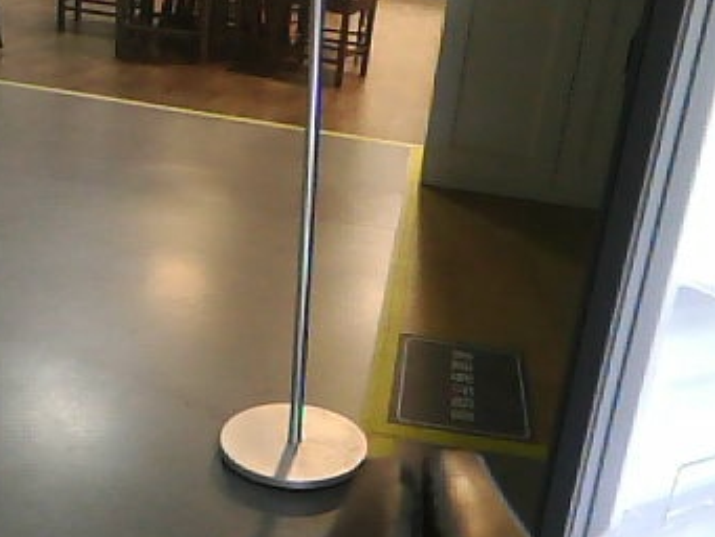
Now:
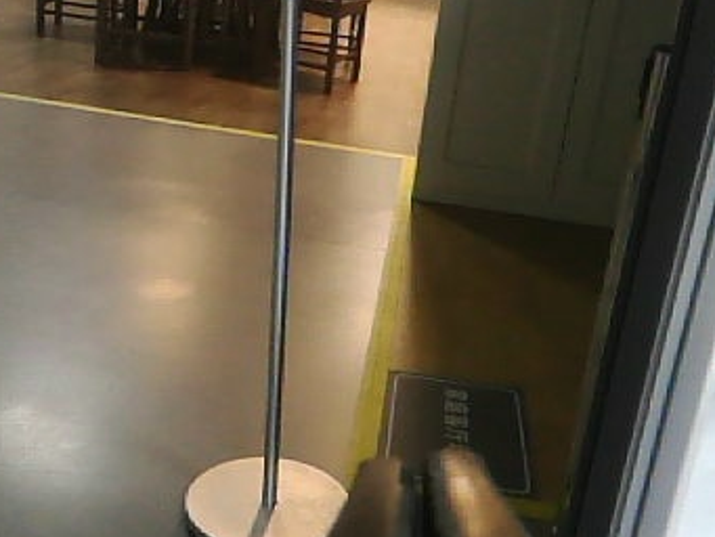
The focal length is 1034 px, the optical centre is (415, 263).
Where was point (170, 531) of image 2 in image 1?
[206, 464]
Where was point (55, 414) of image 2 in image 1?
[97, 366]
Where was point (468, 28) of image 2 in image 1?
[473, 21]
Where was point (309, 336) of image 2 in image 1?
[325, 304]
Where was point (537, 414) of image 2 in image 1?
[536, 372]
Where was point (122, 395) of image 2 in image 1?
[157, 351]
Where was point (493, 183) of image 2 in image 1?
[496, 169]
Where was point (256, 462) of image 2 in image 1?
[282, 407]
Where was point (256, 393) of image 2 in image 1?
[278, 351]
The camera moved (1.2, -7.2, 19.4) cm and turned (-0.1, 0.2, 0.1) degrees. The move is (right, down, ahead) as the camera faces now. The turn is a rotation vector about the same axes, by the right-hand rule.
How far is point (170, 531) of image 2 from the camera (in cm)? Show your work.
Match in image 1: (206, 464)
Lens distortion: small
With the camera's turn undone = (206, 464) rotated by (0.1, -0.2, -0.1) degrees = (203, 463)
Parallax in y = 463 - 531 = -68 px
Pixels from centre = 463 - 263 = 200 px
Depth = (focal length · move down - pixels from centre · move ahead) / parallax = (1034 · (-7.2) - 200 · 19.4) / (-68) = (-7444.8 - 3880) / (-68) = -11324.8 / (-68) = 166.5 cm
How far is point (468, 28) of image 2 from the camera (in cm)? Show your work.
Match in image 1: (473, 21)
Lens distortion: small
With the camera's turn undone = (473, 21) rotated by (0.1, -0.2, -0.1) degrees = (469, 19)
Parallax in y = 19 - 28 = -9 px, too small to triangulate
Estimated depth ≈ 356.2 cm
